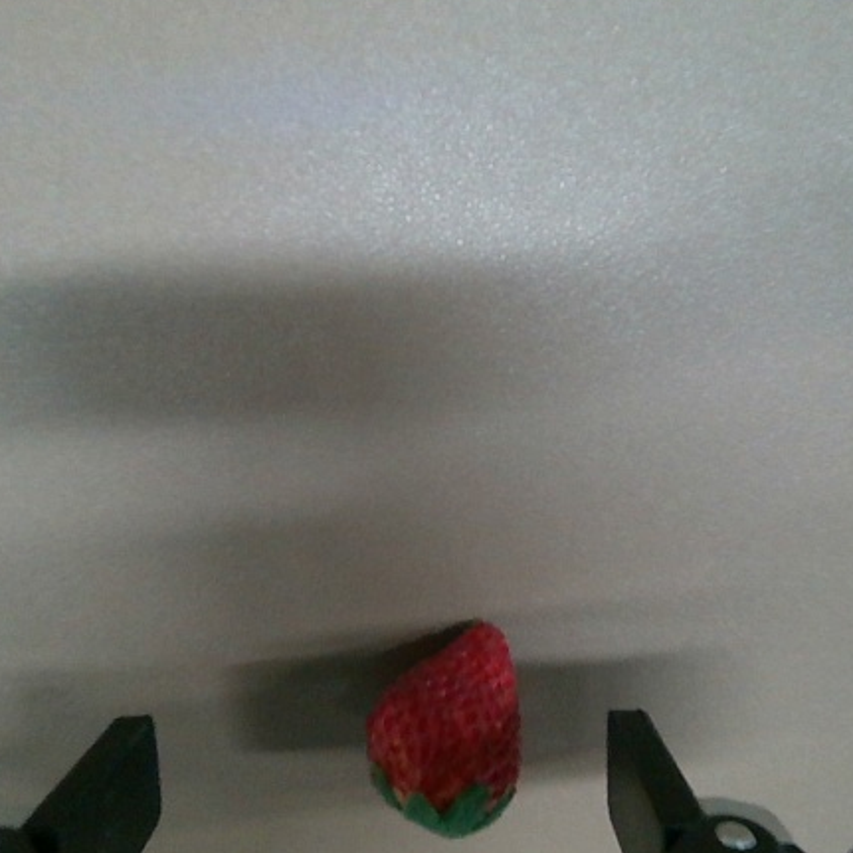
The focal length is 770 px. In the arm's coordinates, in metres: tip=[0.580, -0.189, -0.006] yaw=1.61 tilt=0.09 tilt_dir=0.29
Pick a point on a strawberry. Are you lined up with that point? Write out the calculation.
Strawberry: at (444, 727)
Going straight down, the gripper lands at: (383, 727)
Error right in the image ≈ 0.013 m
Error up in the image ≈ 0.015 m
Image right, in the arm's axes = (cos(yaw), sin(yaw)) = (cos(1.61), sin(1.61)) = (-0.039, 0.999)
Image up, in the arm's axes = (-sin(yaw), cos(yaw)) = (-0.999, -0.039)
Move = error right · image right + error up · image up = 0.013 · (-0.039, 0.999) + 0.015 · (-0.999, -0.039) = (-0.015, 0.012) m
Goal = tip + move = (0.580, -0.189) + (-0.015, 0.012) = (0.565, -0.177) m
Distance to move = √((-0.015)² + 0.012²) = 0.019 m
Lined up (within 0.02 m)? 0.019 < 0.02, so yes
